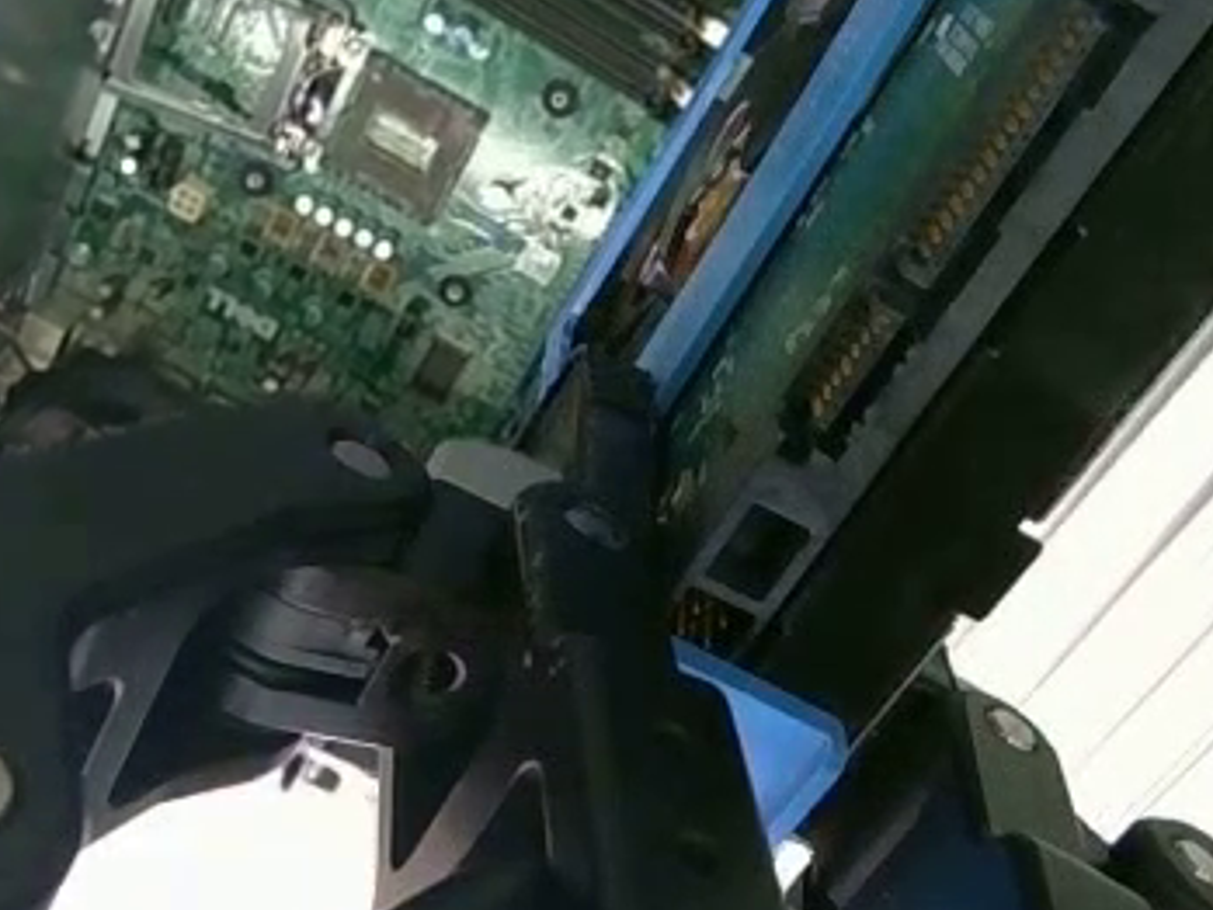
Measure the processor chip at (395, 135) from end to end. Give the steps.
True size ~ 4.1 cm
Edge pixels: (345, 107), (461, 171)
Size in the image = sqrt((461 - 345)**2 + (171 - 107)**2) = 132 px
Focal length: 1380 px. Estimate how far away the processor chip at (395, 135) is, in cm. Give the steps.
Distance = focal length * true size / size in the image = 1380 * 4.1 / 132 = 42.9 cm
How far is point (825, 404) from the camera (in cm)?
11.7
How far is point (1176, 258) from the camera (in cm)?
10.6
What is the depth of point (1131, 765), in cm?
58.4
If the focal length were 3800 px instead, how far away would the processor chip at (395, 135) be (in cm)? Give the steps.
Distance = focal length * true size / size in the image = 3800 * 4.1 / 132 = 118.0 cm
